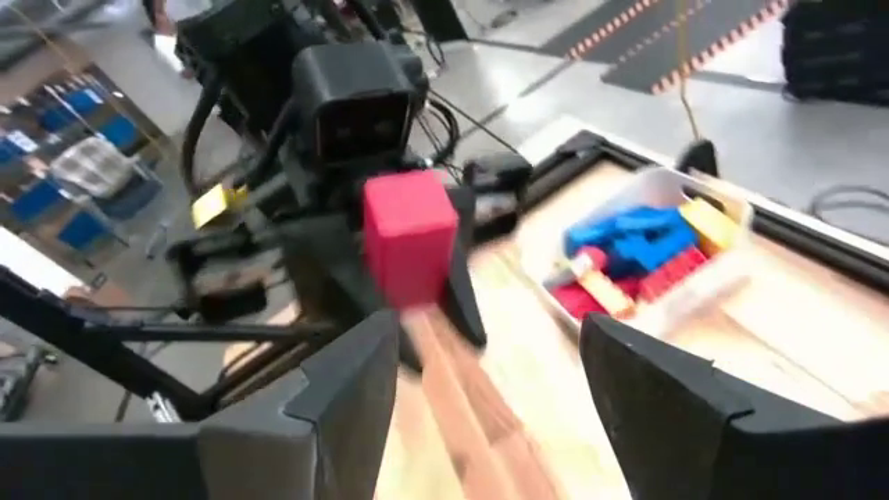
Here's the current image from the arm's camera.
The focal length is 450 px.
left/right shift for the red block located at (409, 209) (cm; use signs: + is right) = -2.7
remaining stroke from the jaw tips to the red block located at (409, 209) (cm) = 7.3
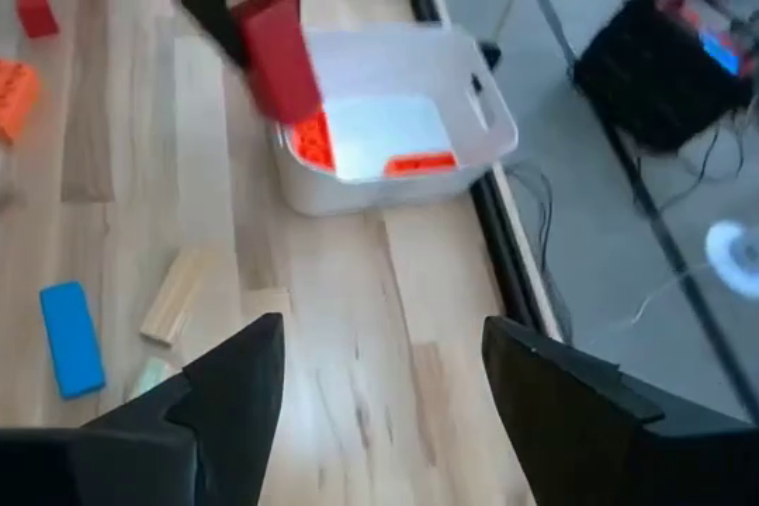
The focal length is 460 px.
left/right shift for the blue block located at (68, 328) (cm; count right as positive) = -19.9
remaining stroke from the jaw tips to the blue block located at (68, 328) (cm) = 17.4
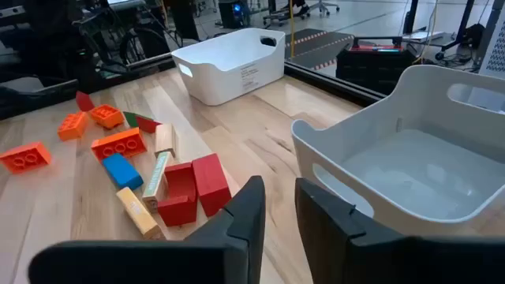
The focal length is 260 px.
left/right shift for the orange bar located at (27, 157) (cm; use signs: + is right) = -34.7
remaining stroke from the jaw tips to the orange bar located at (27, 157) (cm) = 24.3
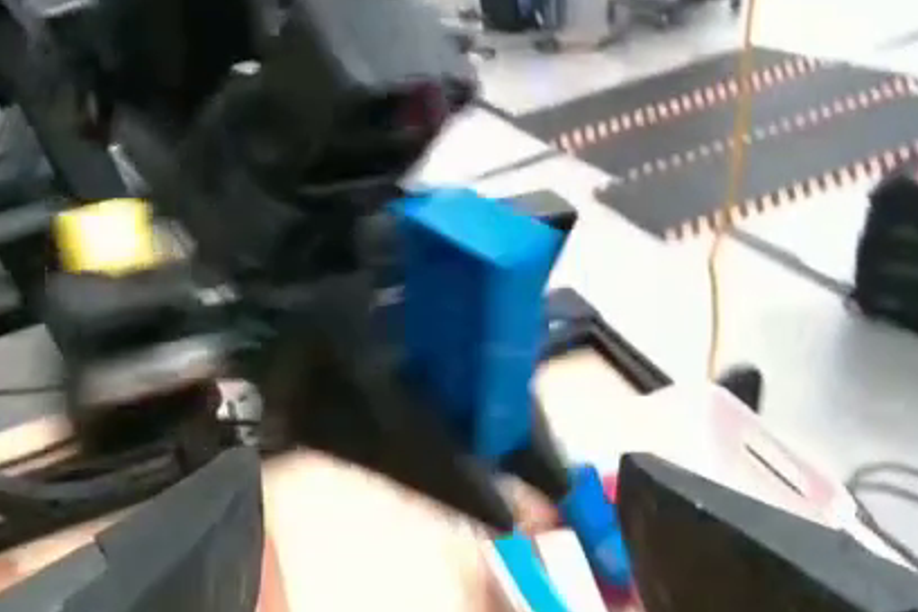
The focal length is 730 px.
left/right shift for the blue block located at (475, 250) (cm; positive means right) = +1.2
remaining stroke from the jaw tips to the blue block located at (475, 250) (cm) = 7.8
